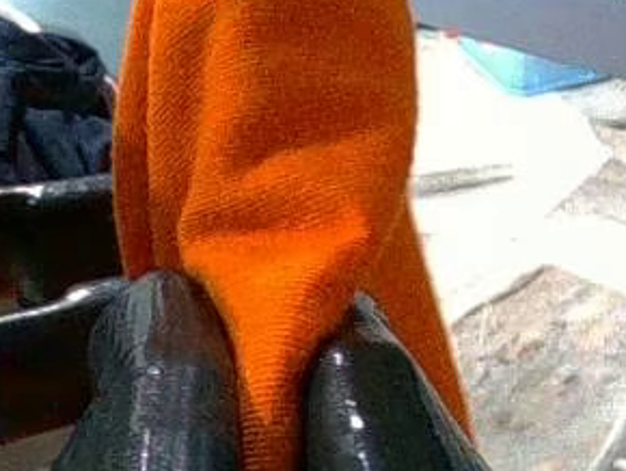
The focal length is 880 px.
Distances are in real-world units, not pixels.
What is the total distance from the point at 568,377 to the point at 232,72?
115.9cm

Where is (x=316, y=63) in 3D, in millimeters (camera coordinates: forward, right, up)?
(92, 0, 18)

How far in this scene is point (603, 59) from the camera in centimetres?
41.4

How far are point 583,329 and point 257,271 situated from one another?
1239mm

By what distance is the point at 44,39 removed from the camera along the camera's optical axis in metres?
0.589

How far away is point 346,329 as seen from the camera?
0.247ft

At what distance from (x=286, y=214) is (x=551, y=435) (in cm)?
108.7

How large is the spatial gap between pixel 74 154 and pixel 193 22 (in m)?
0.486

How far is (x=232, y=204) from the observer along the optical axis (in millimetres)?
86

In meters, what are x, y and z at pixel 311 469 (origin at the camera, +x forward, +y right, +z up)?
(0.065, 0.000, -0.017)

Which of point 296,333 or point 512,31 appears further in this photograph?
point 512,31

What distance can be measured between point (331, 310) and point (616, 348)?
4.008ft

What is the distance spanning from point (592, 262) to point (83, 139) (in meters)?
0.988

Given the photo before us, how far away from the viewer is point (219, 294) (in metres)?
0.079

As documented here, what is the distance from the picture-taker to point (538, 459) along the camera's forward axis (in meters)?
1.073

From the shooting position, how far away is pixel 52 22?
0.804m

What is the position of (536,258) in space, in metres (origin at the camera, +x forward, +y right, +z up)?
(1.384, 0.330, -0.036)

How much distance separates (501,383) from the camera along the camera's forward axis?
3.852ft

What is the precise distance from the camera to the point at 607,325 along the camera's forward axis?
126.2 cm

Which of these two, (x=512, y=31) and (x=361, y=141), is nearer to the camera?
(x=361, y=141)
